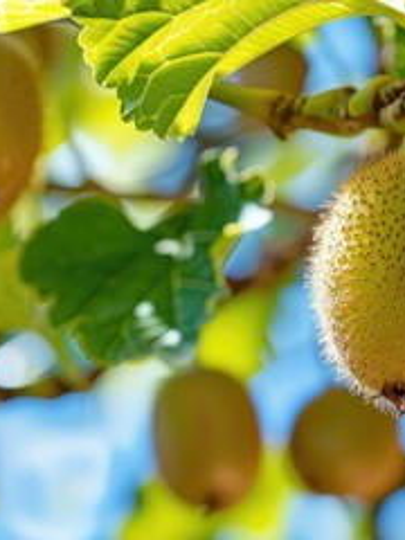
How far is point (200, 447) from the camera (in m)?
0.91
